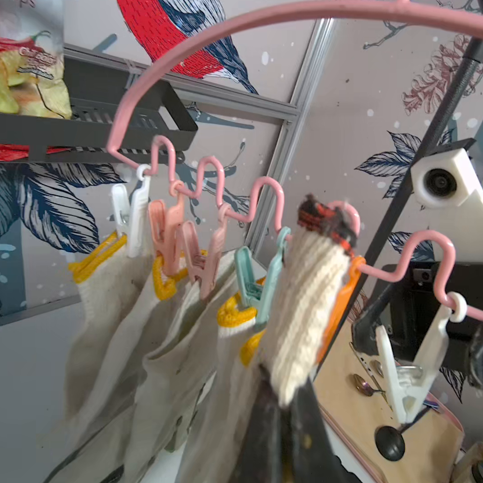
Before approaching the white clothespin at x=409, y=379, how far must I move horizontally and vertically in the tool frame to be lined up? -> Right 8.4 centimetres, down 9.3 centimetres
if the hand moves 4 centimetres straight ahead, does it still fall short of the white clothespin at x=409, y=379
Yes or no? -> Yes
